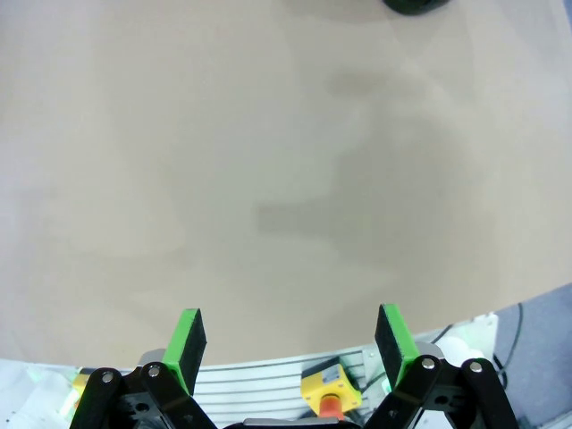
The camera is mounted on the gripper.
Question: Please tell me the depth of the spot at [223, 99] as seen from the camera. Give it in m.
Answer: around 0.260 meters

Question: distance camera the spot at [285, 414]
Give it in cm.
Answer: around 55.1 centimeters

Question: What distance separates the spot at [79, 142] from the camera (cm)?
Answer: around 27.7 centimeters

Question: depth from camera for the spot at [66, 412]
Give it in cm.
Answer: around 50.5 centimeters

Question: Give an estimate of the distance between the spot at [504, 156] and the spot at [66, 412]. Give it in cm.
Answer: around 88.2 centimeters

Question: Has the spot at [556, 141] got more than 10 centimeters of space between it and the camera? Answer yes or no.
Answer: yes

